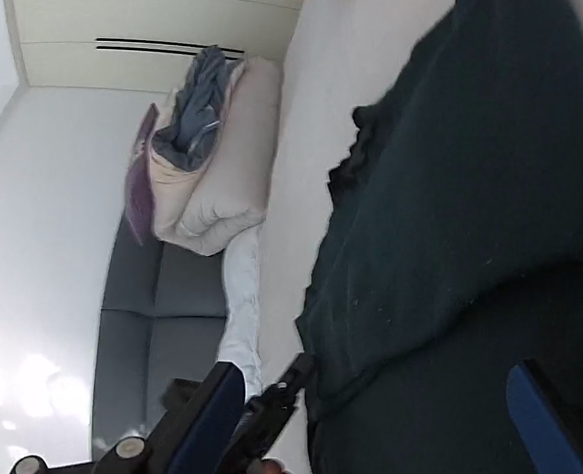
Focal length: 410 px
The offset in depth of the grey sofa @ 155,300 relative to the spot at pixel 192,433 is 167 centimetres.
The offset in depth of the spot at pixel 121,295 relative to the spot at pixel 521,357 is 161 centimetres.
The offset in depth of the spot at pixel 269,281 relative to the spot at pixel 508,28 is 92 centimetres.
The camera sees the sweater @ 504,207 at a depth of 14 centimetres.
As the crow flies, the spot at pixel 91,294 to the sweater @ 504,207 is 204 centimetres.
The estimated depth of the spot at pixel 91,294 from the camera is 184 centimetres.
